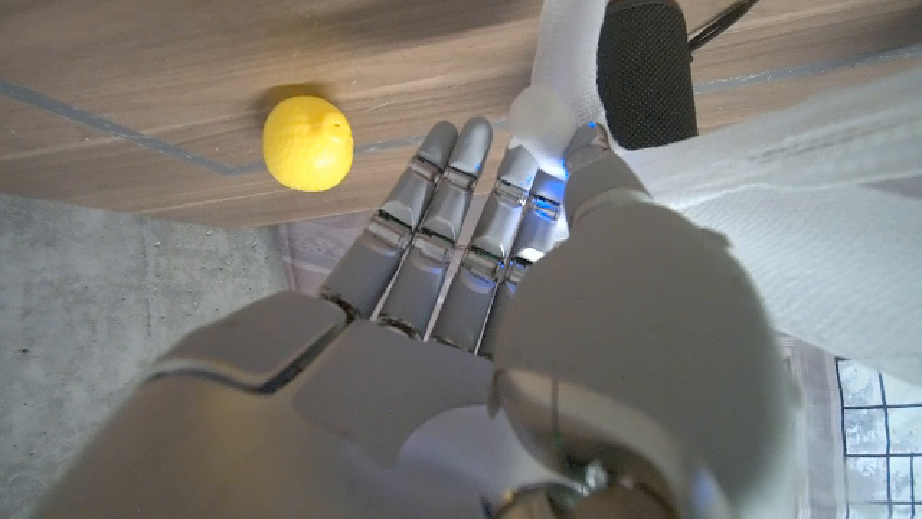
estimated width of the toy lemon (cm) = 6.0
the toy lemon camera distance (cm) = 20.7
